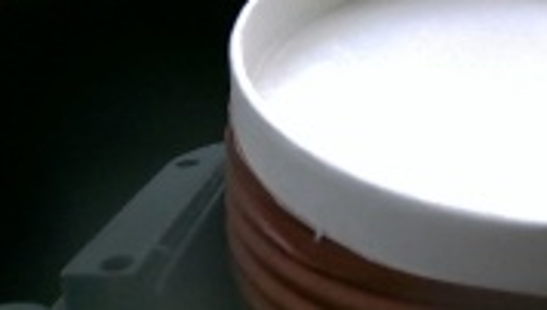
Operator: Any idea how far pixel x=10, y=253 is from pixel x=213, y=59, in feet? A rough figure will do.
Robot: Approximately 2 ft
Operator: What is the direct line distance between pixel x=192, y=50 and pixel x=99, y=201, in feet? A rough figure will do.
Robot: Approximately 1 ft
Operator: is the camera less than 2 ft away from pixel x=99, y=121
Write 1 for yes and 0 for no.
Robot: 0
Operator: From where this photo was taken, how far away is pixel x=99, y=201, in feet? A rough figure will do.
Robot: Approximately 5 ft
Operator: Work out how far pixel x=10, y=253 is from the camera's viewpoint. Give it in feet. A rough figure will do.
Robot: Approximately 5 ft
